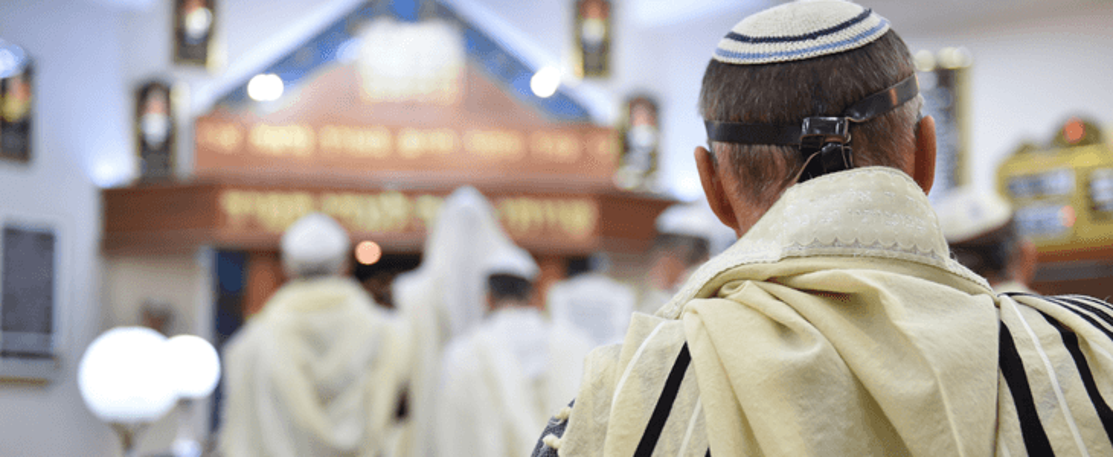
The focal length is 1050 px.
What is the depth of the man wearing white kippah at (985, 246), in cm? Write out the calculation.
Endpoints: (957, 189), (1018, 292)
True size ≈ 35.4 cm
Size in pixels = √((1018 - 957)² + (292 - 189)²) = 120 px
Depth = focal length · true size / size in pixels = 1050 · 35.4 / 120 = 309.8 cm
